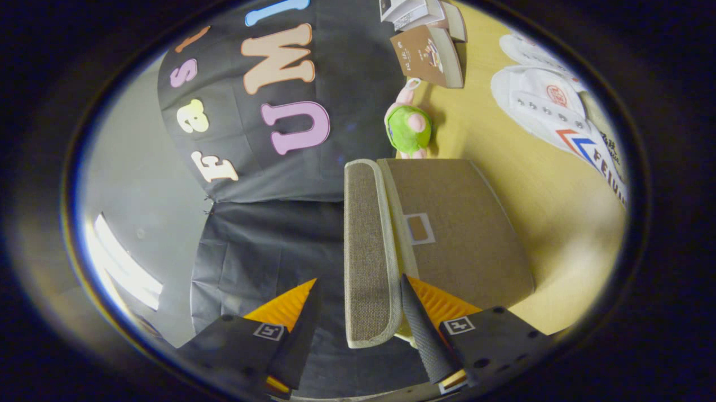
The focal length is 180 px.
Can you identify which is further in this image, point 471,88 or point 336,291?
point 336,291

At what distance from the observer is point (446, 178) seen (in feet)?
0.749

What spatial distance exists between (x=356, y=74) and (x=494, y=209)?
0.714 m

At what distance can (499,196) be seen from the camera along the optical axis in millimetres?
216

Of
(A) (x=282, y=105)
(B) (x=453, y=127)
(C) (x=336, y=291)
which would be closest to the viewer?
(B) (x=453, y=127)

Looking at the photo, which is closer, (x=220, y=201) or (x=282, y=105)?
(x=282, y=105)

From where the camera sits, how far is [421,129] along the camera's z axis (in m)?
0.341

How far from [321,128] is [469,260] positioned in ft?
2.615

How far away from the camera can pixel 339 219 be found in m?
0.965

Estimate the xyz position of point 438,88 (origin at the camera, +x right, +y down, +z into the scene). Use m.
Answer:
(0.183, -0.300, 0.319)

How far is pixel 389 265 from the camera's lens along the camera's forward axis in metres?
0.141

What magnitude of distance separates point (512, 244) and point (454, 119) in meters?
0.287

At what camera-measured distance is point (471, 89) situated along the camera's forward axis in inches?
8.51

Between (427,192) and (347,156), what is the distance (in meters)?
0.719

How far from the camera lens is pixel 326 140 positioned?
80.5cm

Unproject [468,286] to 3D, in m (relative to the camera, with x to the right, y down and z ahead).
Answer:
(0.101, 0.088, 0.130)

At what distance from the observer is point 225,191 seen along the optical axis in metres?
1.012

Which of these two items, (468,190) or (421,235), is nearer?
(421,235)

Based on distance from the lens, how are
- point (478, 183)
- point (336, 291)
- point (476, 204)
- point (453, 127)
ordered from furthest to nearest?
point (336, 291), point (453, 127), point (478, 183), point (476, 204)

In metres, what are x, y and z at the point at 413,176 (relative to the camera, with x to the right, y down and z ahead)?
(0.071, -0.036, 0.228)

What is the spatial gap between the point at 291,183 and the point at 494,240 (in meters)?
0.994

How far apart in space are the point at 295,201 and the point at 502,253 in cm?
103.3

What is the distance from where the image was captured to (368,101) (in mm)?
661
